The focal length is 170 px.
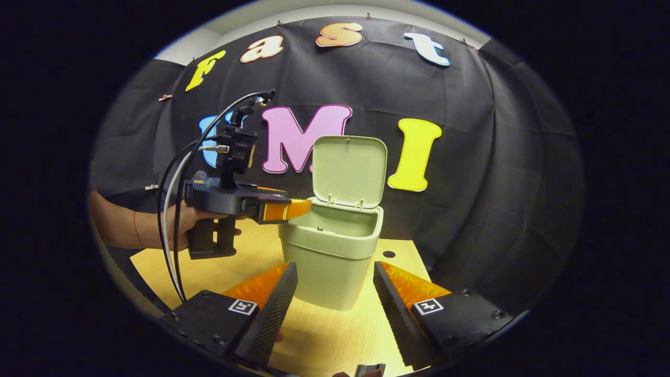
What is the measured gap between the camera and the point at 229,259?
0.49 m

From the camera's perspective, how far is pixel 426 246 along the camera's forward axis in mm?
687

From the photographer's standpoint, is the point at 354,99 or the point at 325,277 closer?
the point at 325,277

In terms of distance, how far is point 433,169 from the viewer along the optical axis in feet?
1.79

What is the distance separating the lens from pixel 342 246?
26.0 cm

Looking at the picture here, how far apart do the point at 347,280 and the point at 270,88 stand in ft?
2.52

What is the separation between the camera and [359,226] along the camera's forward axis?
0.47 metres

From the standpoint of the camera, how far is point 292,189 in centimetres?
68.4

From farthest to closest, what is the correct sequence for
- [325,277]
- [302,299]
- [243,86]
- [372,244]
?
[243,86]
[302,299]
[325,277]
[372,244]

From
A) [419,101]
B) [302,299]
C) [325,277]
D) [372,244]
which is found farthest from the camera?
[419,101]

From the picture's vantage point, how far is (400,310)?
0.221ft

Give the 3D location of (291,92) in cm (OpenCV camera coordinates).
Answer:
(-16.6, -43.8, 51.6)

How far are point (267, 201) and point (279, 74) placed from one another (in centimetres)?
64.6

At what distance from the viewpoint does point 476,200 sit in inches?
21.49

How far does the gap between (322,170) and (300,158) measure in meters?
0.21

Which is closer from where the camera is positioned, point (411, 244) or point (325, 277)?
point (325, 277)

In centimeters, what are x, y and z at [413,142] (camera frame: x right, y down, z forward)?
(27.3, -20.3, 51.5)

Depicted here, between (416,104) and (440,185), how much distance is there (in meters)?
0.36

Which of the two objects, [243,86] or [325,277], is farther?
[243,86]

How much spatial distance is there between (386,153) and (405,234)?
490mm

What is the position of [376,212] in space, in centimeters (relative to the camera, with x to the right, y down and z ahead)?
(10.1, 5.2, 40.1)

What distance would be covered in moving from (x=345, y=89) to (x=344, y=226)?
532 mm

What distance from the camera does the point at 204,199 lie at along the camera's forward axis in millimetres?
137
